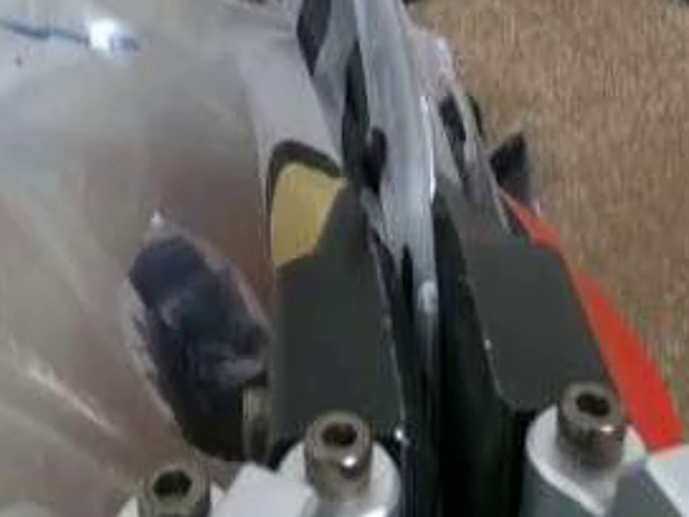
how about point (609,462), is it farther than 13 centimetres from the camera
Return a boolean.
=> false
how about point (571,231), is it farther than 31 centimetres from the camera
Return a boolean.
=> true
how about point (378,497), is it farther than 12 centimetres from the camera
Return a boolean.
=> false
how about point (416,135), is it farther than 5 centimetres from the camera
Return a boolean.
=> true
